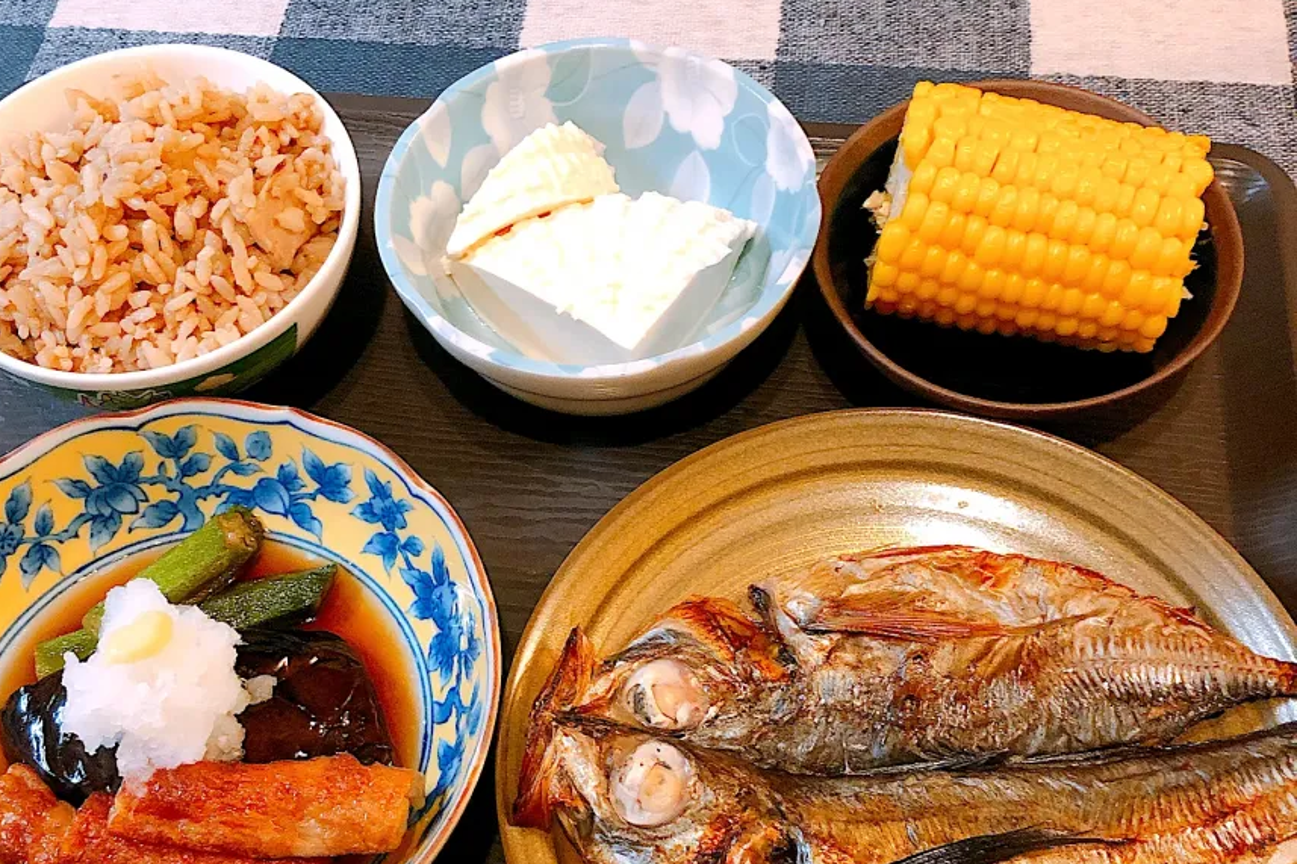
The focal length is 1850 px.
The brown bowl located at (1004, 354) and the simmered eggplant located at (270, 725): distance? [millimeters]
224 millimeters.
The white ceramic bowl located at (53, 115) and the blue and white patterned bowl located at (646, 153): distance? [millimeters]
169 millimeters.
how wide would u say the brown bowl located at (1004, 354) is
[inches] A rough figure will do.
4 inches.
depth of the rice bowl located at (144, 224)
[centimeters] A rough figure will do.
49 centimeters.
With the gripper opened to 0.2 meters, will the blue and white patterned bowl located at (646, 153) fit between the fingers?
Yes.
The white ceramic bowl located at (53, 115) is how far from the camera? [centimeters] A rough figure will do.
52 centimeters.
